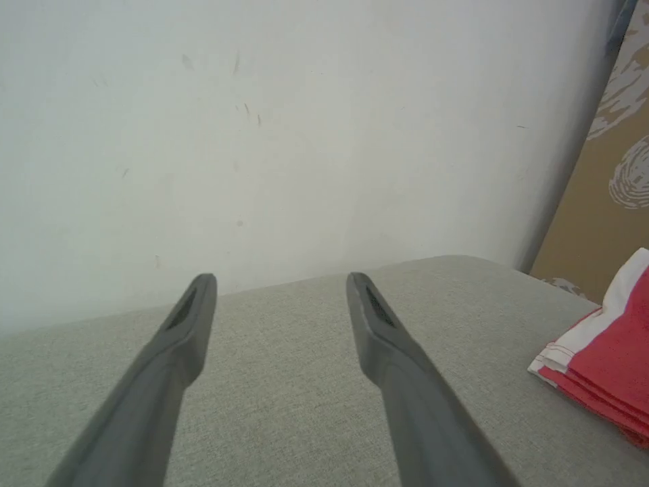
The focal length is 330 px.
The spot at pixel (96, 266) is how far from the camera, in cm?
It's 41.2 cm away.

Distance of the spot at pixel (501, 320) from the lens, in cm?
Its depth is about 39.7 cm.

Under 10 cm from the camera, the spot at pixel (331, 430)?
no

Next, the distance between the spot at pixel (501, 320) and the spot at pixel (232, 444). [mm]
Just about 322 mm.

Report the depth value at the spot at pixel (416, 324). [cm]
Around 36.5 cm.

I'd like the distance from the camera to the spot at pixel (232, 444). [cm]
20.6 cm or so.

